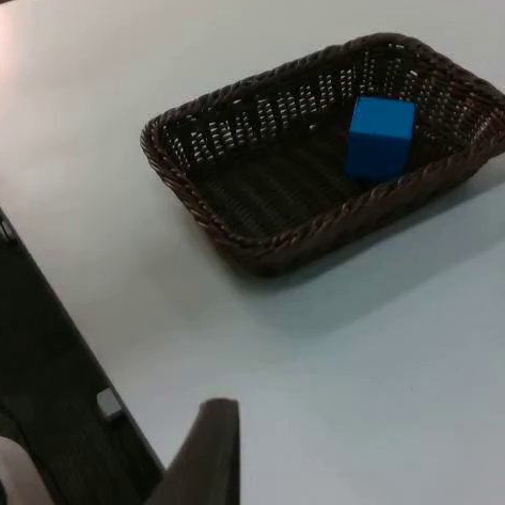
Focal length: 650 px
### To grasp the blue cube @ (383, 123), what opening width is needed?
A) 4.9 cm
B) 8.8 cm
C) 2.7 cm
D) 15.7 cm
A) 4.9 cm

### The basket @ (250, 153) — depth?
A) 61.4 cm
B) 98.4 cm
A) 61.4 cm

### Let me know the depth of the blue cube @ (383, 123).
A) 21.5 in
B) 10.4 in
A) 21.5 in

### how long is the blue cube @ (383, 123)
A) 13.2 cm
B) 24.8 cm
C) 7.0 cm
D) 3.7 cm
C) 7.0 cm

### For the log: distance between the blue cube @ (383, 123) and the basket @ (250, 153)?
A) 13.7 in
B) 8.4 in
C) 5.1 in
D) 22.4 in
C) 5.1 in

